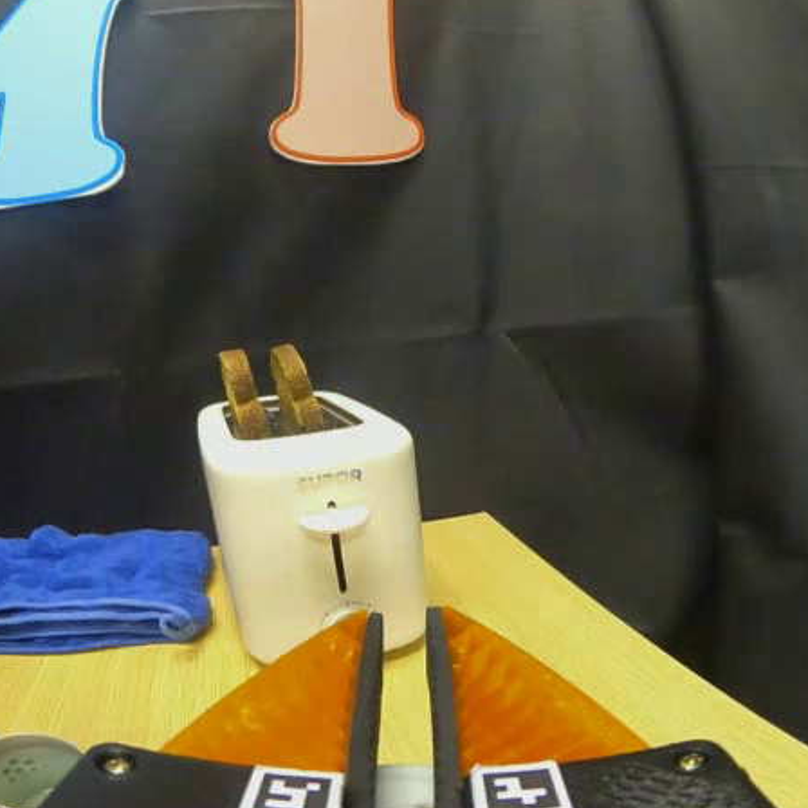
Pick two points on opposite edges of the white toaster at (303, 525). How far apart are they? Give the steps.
Real size ≈ 11.6 cm
Edges: (217, 535), (418, 514)
Size in pixels = √((418 - 217)² + (535 - 514)²) = 202 px
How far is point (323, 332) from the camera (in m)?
0.535
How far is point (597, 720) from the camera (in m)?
0.082
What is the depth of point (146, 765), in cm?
6.1
